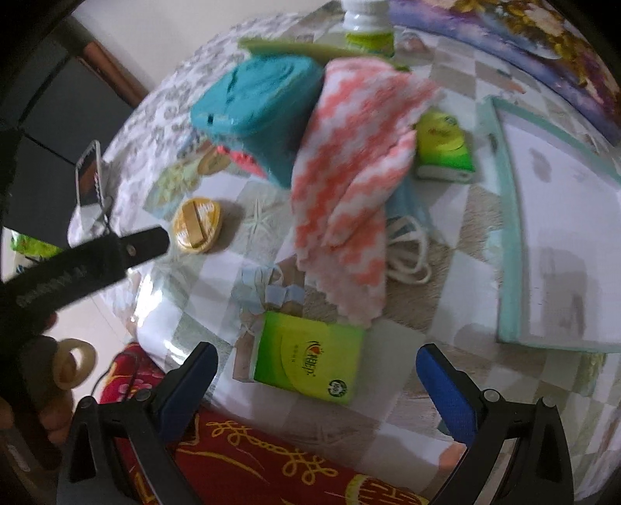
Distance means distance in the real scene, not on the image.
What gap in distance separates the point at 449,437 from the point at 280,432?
0.411ft

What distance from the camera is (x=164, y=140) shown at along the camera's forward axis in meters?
0.252

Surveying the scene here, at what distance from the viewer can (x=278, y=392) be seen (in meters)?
0.153

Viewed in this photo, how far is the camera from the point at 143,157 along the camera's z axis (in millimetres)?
258

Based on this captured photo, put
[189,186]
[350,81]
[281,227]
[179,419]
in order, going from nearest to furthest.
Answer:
[179,419] → [350,81] → [281,227] → [189,186]

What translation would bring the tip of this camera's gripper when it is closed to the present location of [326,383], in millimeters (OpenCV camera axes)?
(6, 26, -2)

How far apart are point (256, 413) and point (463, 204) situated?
8.96 inches

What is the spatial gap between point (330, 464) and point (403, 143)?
21.8cm

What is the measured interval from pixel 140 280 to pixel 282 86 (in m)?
0.226

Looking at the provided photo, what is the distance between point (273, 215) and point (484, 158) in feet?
0.660

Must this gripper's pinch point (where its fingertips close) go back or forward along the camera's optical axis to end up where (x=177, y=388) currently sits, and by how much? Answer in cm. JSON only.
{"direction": "back", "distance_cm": 6.2}

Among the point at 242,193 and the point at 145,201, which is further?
the point at 145,201

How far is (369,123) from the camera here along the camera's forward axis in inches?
4.74

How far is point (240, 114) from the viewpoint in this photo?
109 millimetres

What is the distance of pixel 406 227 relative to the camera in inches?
5.79

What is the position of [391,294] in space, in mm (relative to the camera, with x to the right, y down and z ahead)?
(53, 14, 157)

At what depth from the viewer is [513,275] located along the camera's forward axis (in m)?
0.118

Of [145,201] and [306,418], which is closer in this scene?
[306,418]

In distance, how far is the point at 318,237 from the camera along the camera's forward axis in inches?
6.27

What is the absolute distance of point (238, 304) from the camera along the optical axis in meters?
0.178

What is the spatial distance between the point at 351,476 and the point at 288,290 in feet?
0.467

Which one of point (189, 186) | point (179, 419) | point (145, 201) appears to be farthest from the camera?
point (145, 201)

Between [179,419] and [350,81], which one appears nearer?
[179,419]

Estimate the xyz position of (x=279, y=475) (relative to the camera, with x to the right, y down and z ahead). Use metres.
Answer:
(-0.021, 0.122, 0.104)

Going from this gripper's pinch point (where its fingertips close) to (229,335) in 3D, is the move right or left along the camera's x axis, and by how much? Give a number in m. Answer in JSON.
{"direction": "left", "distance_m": 0.067}

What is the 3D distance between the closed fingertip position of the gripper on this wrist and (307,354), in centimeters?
1.3

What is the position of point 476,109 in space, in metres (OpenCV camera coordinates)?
(0.179, -0.180, 0.169)
